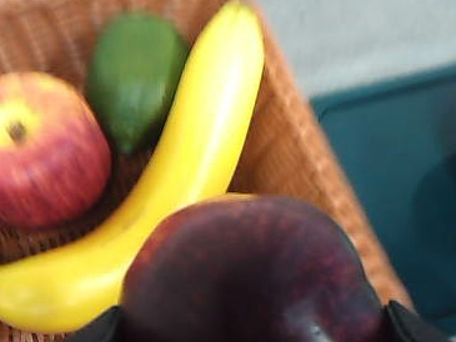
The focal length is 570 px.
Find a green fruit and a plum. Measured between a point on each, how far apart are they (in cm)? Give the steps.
Green fruit: pixel (140, 53), depth ~ 29.2 cm
Plum: pixel (254, 326), depth ~ 10.2 cm
Gap in the image plane ~ 11.1 cm
Depth gap = 29.2 - 10.2 = 19.0 cm
Total distance = sqrt(gap in the image plane**2 + depth gap**2) = sqrt(11.1**2 + 19.0**2) = 22.0 cm
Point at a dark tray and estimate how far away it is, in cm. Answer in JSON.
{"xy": [401, 132], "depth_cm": 36.1}
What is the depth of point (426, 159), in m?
0.353
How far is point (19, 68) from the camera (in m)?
0.331
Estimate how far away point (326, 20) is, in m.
0.405
